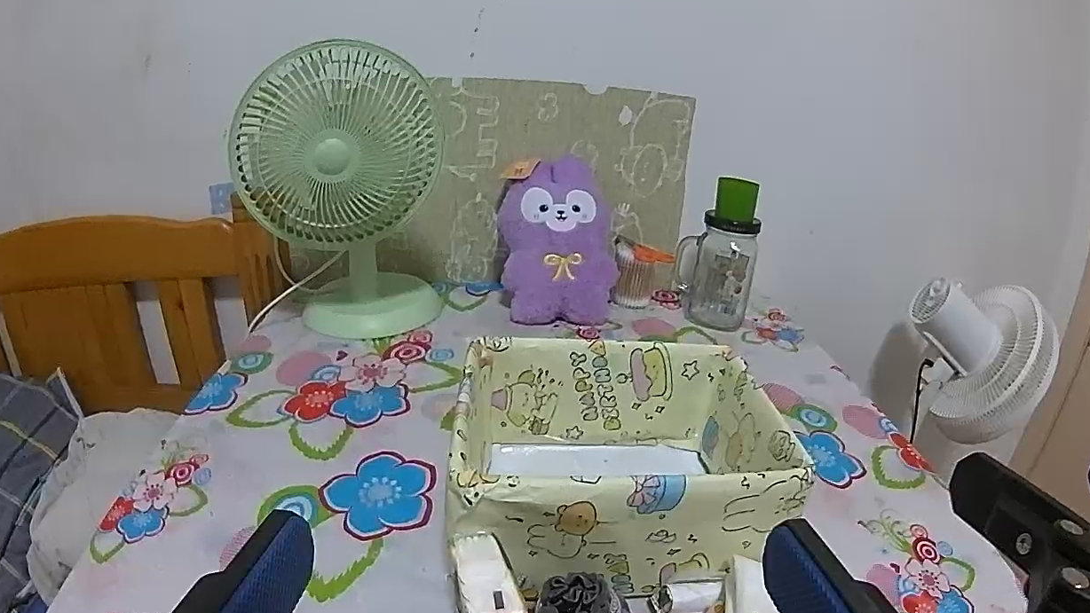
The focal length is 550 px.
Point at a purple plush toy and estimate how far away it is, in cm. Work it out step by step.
Pixel: (556, 244)
Edges: (504, 247), (610, 237)
Size in pixels = √((610 - 504)² + (247 - 237)²) = 106 px
Real size ≈ 12.7 cm
Distance from the camera = focal length · real size / size in pixels = 550 · 12.7 / 106 = 65.9 cm
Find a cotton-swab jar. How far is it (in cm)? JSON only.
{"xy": [633, 271], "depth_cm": 68.1}
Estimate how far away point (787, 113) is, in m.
0.67
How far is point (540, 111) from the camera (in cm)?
66.2
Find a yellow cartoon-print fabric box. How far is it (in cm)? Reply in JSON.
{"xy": [620, 511], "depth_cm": 25.4}
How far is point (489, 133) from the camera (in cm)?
67.1
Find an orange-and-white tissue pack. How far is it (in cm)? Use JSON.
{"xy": [487, 603], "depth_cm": 21.7}
